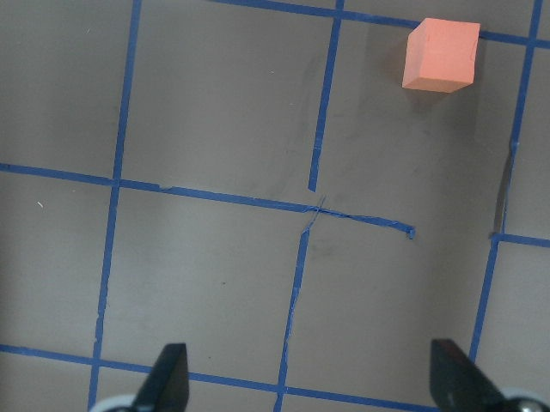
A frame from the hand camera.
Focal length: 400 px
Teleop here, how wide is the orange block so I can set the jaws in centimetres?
7.7

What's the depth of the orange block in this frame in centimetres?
42.0

